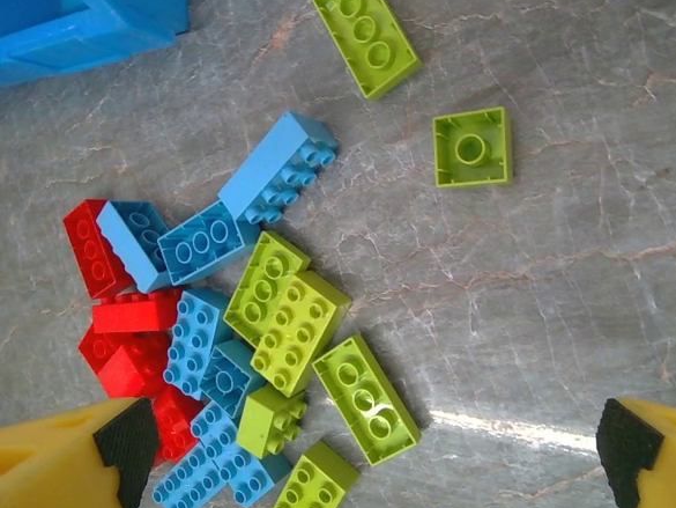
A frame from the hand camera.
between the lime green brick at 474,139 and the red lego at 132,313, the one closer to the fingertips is the lime green brick.
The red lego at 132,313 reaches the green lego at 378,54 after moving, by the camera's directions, 15.6 cm right, 13.9 cm up and 5.7 cm back.
